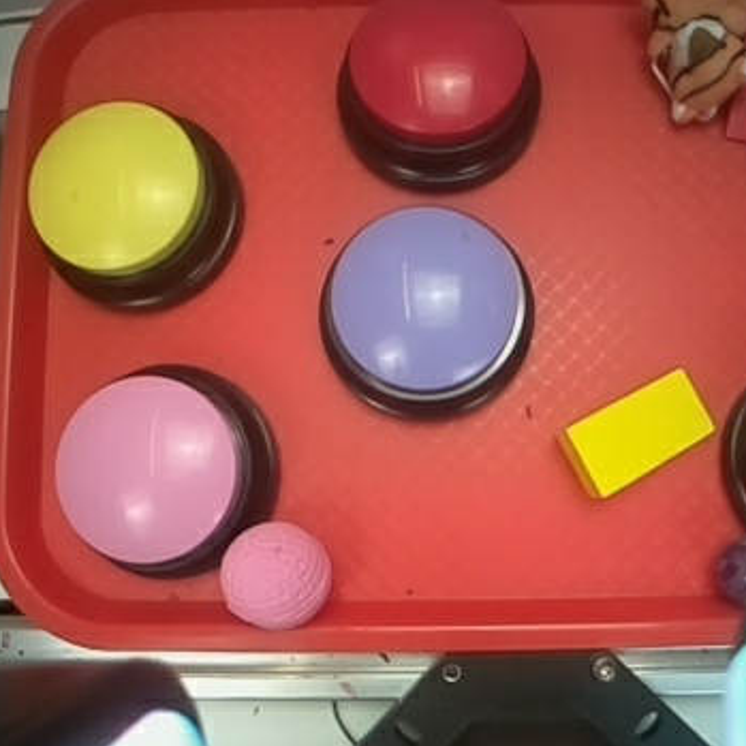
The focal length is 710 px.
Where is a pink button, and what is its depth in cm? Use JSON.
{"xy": [154, 471], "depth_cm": 25.1}
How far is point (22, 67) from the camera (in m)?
0.279
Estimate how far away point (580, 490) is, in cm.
28.8
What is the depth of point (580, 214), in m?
0.295
